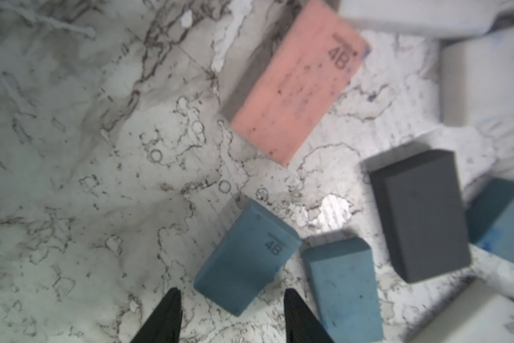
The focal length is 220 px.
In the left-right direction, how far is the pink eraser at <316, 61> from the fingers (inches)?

Something like 1.1 inches to the right.

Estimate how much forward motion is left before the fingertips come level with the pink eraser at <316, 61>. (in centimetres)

The pink eraser at <316, 61> is 1.2 centimetres ahead.

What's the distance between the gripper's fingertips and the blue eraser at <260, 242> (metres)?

Approximately 0.031 metres.

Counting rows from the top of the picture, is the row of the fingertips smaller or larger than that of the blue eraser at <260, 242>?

The row number is larger for the fingertips.

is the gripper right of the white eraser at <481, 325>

nope

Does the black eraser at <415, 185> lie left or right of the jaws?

Looks like right.

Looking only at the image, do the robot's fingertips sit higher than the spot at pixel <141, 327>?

Yep.

